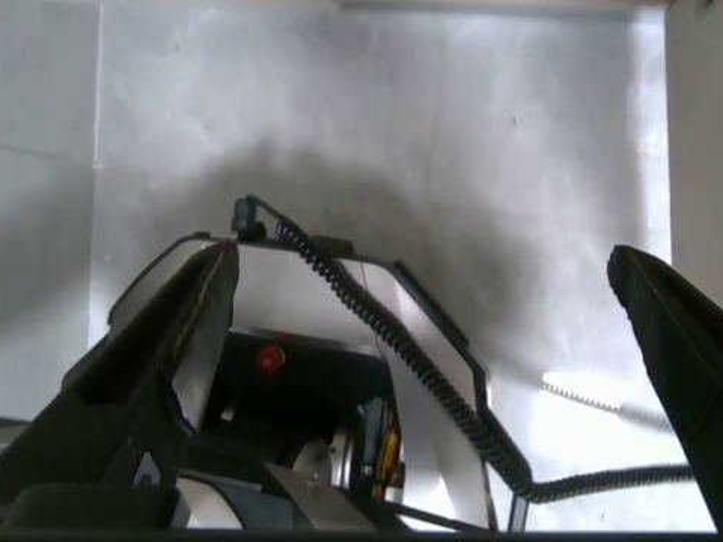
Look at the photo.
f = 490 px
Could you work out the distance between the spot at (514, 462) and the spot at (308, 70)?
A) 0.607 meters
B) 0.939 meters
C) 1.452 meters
A) 0.607 meters
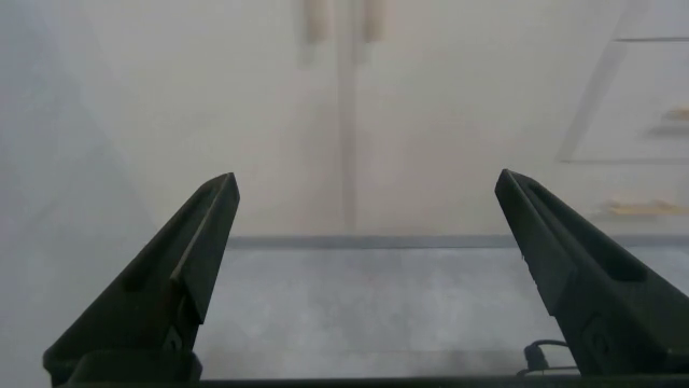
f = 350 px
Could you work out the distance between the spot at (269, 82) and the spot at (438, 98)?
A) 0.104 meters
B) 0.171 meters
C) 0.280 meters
C) 0.280 meters
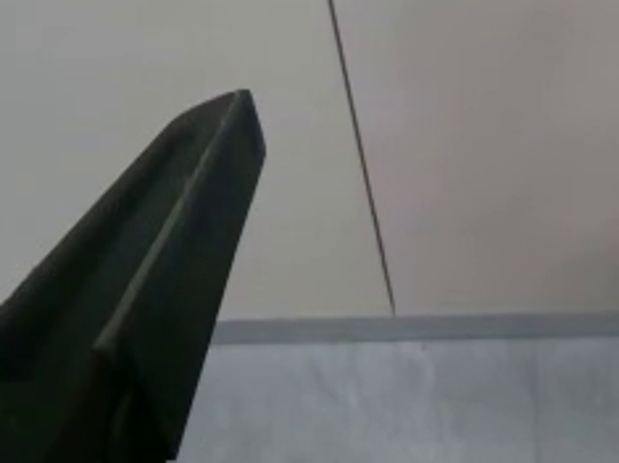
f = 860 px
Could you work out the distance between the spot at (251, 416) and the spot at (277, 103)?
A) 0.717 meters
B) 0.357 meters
B) 0.357 meters
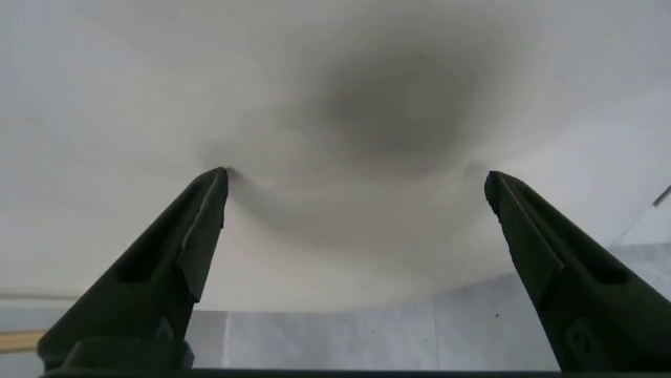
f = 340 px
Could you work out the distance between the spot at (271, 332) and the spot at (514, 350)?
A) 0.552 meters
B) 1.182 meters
A) 0.552 meters
